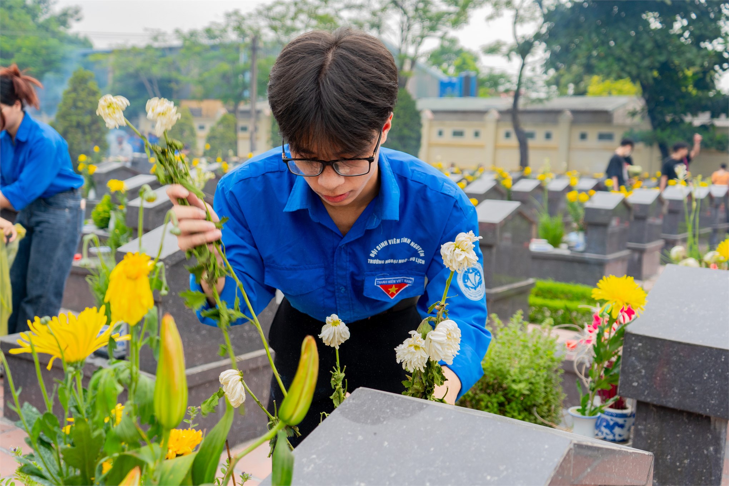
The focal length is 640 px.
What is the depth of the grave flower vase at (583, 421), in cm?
238.9
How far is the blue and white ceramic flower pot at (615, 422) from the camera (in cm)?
237.1
